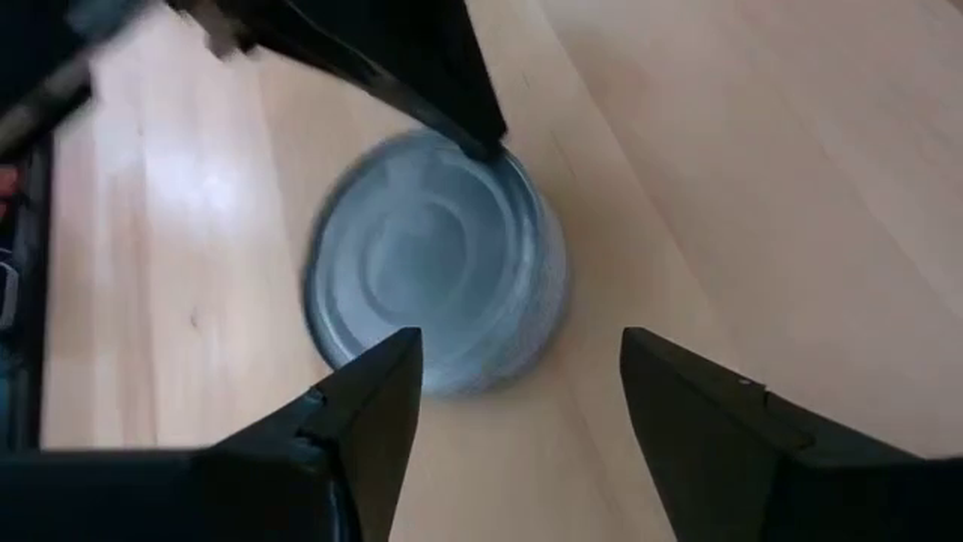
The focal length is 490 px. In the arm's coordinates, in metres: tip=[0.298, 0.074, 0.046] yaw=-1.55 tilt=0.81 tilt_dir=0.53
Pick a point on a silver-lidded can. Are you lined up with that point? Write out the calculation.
Silver-lidded can: at (437, 256)
Spot straight below the gripper: (586, 375)
Gap right in the picture ~ -0.037 m
Gap up in the picture ~ 0.036 m
Picture right, in the arm's axes = (cos(yaw), sin(yaw)) = (cos(-1.55), sin(-1.55)) = (0.021, -1.000)
Picture up, in the arm's axes = (-sin(yaw), cos(yaw)) = (1.000, 0.021)
Move = gap right * picture right + gap up * picture up = -0.037 * (0.021, -1.000) + 0.036 * (1.000, 0.021) = (0.035, 0.038) m
Goal = tip + move = (0.298, 0.074) + (0.035, 0.038) = (0.333, 0.112) m
Distance to move = sqrt(0.035**2 + 0.038**2) = 0.052 m
Lined up (within 0.02 m)? 0.052 >= 0.02, so no
